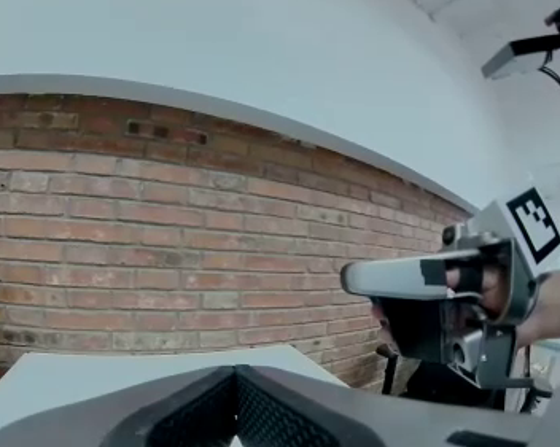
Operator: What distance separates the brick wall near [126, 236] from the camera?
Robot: About 52.1 centimeters.
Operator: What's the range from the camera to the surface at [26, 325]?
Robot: About 35.3 centimeters.
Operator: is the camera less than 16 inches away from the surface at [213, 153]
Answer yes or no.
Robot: No.
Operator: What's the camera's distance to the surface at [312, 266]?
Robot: About 81.4 centimeters.
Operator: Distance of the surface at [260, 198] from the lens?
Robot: About 72.7 centimeters.
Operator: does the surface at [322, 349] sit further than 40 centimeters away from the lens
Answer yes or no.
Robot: Yes.
